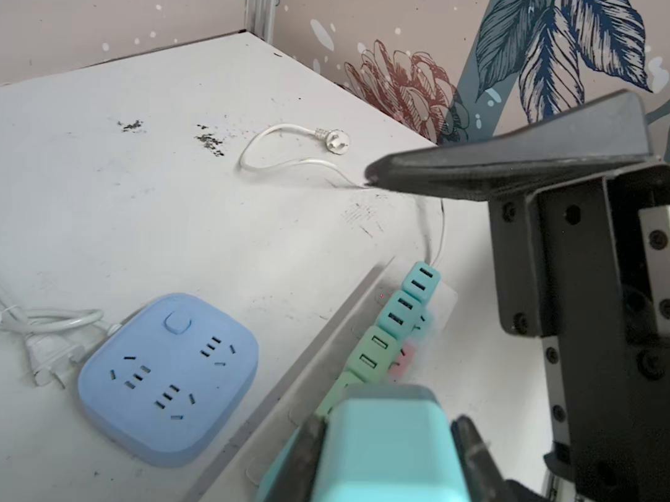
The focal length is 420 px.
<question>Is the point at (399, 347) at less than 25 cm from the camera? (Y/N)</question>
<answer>N.</answer>
